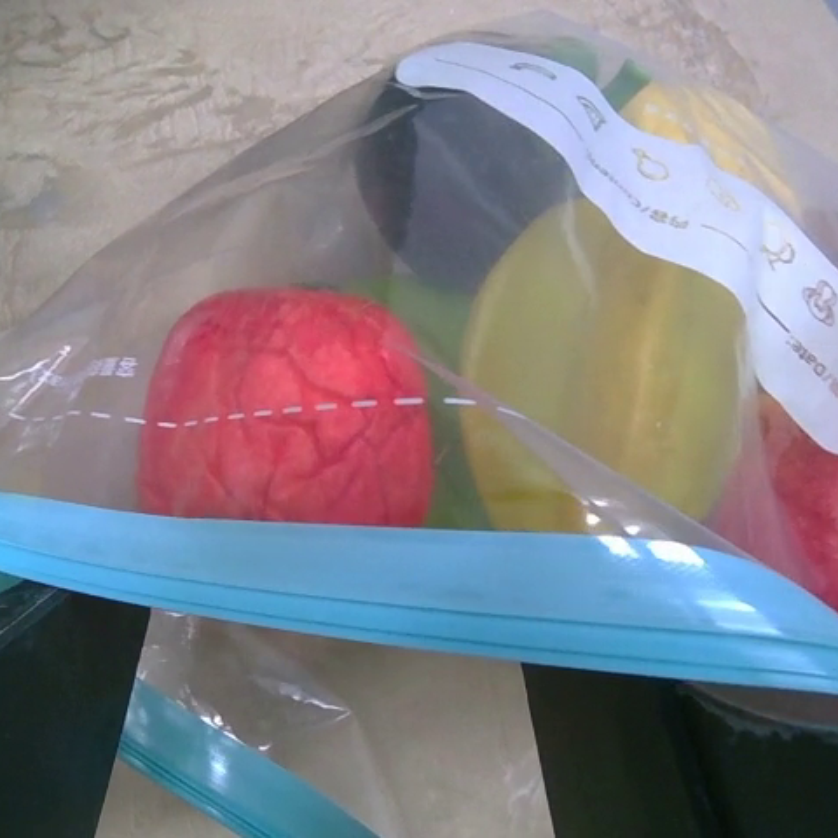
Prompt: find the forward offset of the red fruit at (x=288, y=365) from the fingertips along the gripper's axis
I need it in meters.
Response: 0.007 m

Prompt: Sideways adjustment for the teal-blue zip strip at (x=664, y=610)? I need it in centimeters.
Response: 3.7 cm right

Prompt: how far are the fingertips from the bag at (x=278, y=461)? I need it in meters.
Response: 0.038 m

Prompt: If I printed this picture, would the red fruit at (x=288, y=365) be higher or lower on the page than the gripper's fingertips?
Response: higher

